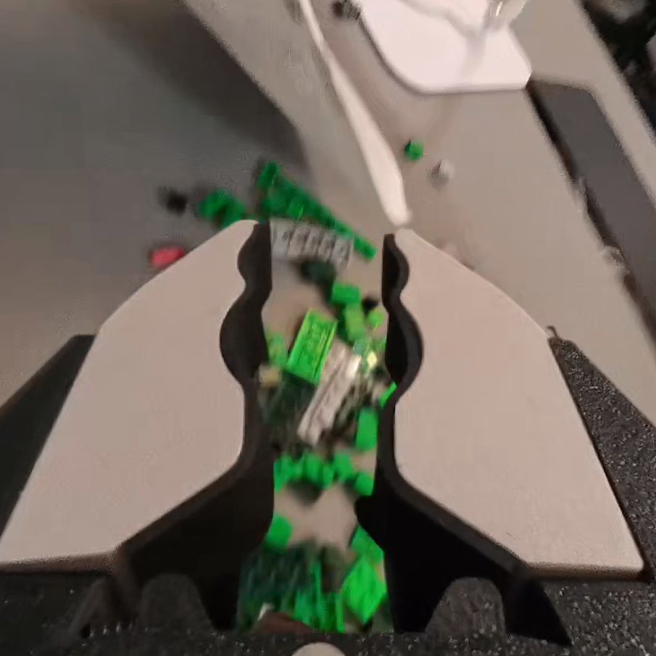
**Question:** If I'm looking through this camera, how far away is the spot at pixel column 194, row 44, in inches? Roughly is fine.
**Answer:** 12 inches

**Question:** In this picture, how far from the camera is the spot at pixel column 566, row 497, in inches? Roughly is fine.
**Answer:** 3 inches

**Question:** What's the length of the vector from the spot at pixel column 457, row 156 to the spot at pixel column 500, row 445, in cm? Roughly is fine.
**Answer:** 35 centimeters

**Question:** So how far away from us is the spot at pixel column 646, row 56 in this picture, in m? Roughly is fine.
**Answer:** 2.06 meters

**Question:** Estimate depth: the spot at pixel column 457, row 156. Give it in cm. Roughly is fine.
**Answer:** 39 centimeters

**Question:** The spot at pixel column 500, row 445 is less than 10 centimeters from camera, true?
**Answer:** yes

